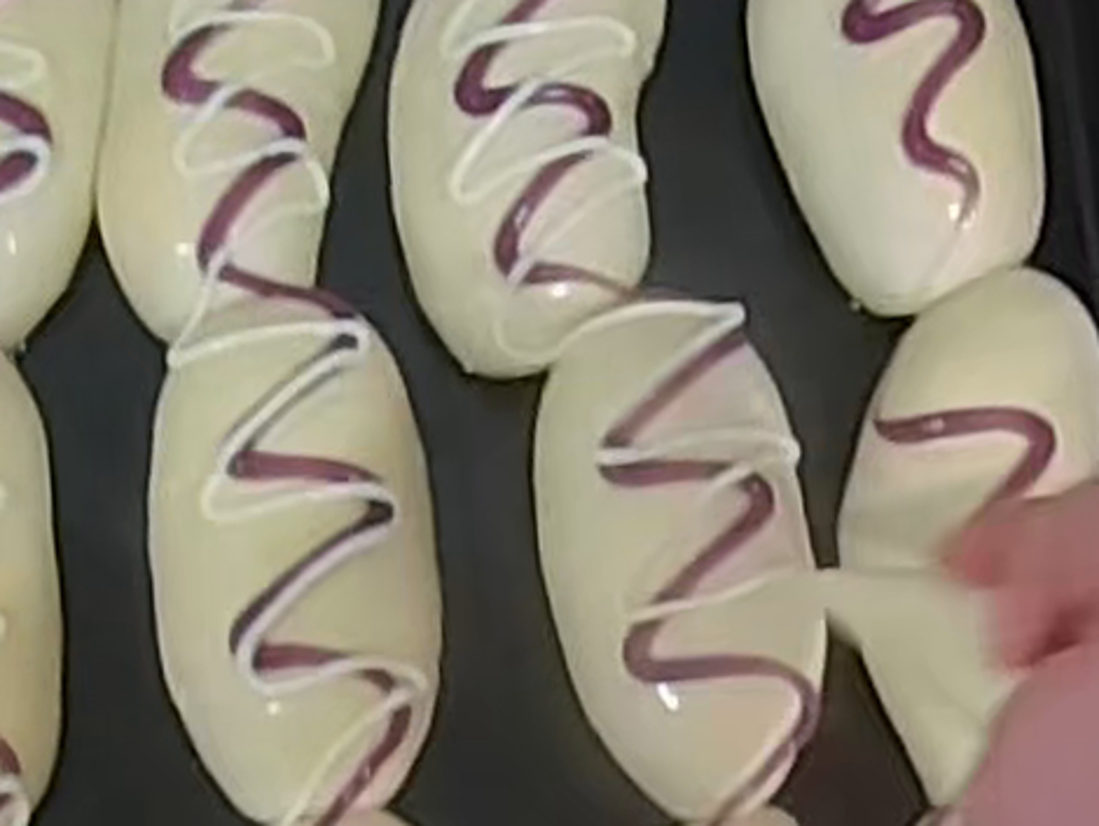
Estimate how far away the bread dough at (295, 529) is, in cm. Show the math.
Endpoints: (263, 299), (324, 814)
True span ≈ 13.6 cm
Span in pixels = √((324 − 263)² + (814 − 299)²) = 519 px
Focal length ≈ 1750 px
Distance from the camera = focal length × true span ÷ span in pixels = 1750 × 13.6 ÷ 519 = 45.9 cm
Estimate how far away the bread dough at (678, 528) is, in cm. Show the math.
Endpoints: (639, 298), (721, 814)
True span ≈ 13.8 cm
Span in pixels = √((721 − 639)² + (814 − 298)²) = 522 px
Distance from the camera = focal length × true span ÷ span in pixels = 1750 × 13.8 ÷ 522 = 46.3 cm
